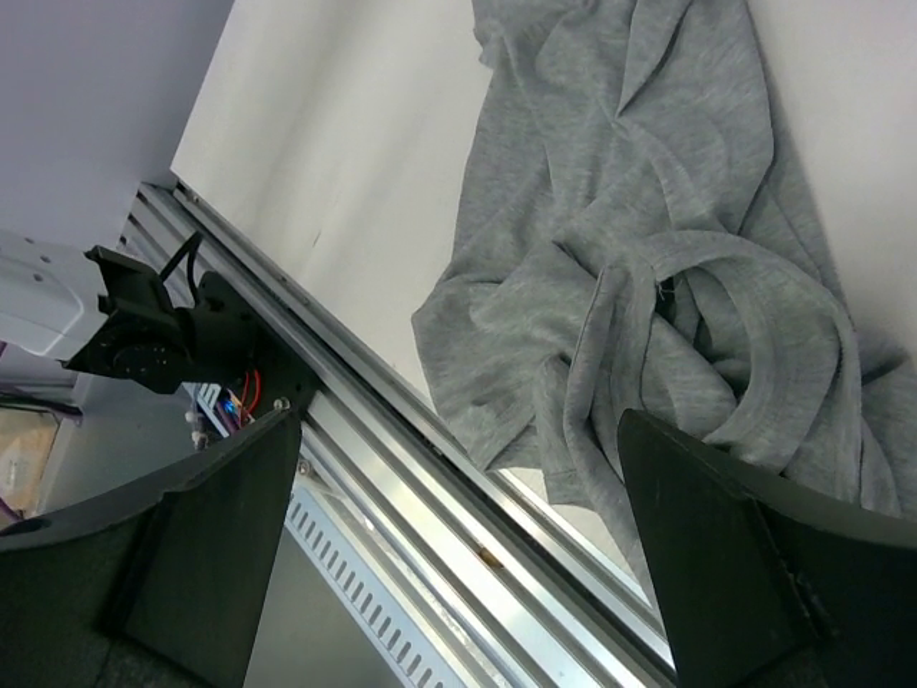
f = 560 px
What lateral offset do the fingertips have to make up to be aligned with the grey garment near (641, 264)? Tell me briefly.
Probably 85 mm right.
Report the distance the grey garment lies ahead of the fingertips along the gripper's heading. Tell me briefly.
117 mm along the approach axis.
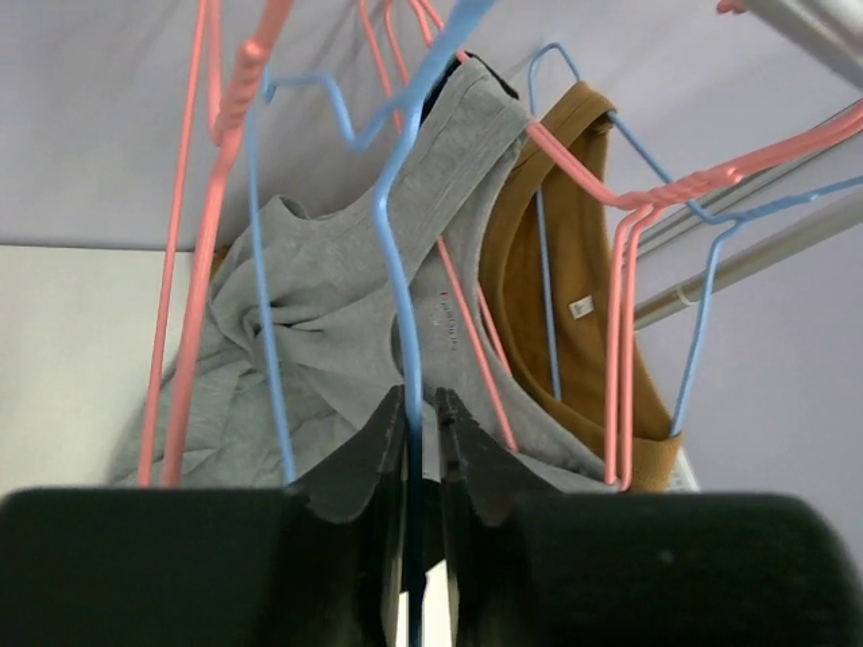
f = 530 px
What lateral offset do the fingertips have to make up to be aligned with the rod near (811, 235)? Tell me briefly.
Probably 261 mm right.
Report the distance the grey garment near (331, 293) lies ahead of the fingertips along the gripper's heading. Tell me briefly.
203 mm along the approach axis.
